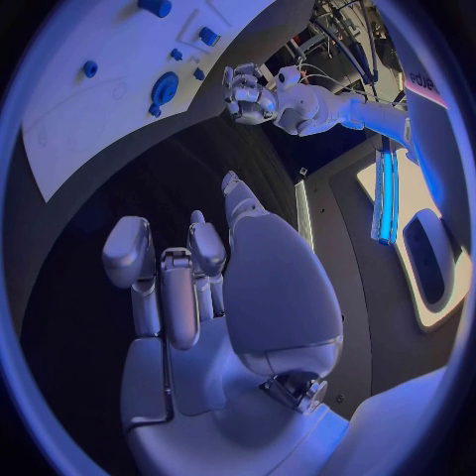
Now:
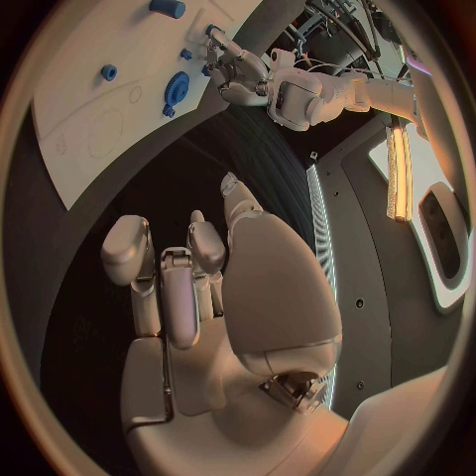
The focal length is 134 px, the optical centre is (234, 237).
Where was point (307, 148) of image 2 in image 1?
[298, 163]
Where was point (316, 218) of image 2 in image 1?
[302, 232]
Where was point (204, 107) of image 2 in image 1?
[195, 110]
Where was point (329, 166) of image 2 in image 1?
[317, 183]
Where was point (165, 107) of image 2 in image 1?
[151, 106]
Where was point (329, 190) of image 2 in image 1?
[316, 207]
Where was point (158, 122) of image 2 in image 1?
[143, 120]
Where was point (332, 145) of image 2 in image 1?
[322, 163]
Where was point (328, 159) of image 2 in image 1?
[317, 176]
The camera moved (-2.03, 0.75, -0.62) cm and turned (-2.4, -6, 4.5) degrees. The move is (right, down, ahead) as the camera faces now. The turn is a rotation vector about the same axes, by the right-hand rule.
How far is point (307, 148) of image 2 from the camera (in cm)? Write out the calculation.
Same point in image 1: (298, 163)
Lens distortion: too large to triangulate
Depth by eye ~ 256.0 cm
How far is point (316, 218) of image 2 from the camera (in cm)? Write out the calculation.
Same point in image 1: (302, 232)
Lens distortion: too large to triangulate
Depth by eye ~ 189.5 cm
